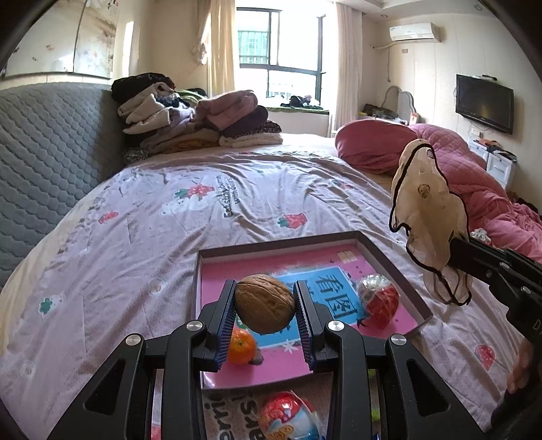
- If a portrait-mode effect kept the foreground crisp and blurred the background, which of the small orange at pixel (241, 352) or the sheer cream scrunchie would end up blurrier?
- the small orange
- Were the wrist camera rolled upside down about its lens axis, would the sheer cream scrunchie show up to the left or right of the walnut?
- left
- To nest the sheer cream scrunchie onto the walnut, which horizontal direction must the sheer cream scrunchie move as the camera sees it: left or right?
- left
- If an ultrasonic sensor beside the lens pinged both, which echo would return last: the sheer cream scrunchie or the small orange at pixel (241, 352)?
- the small orange
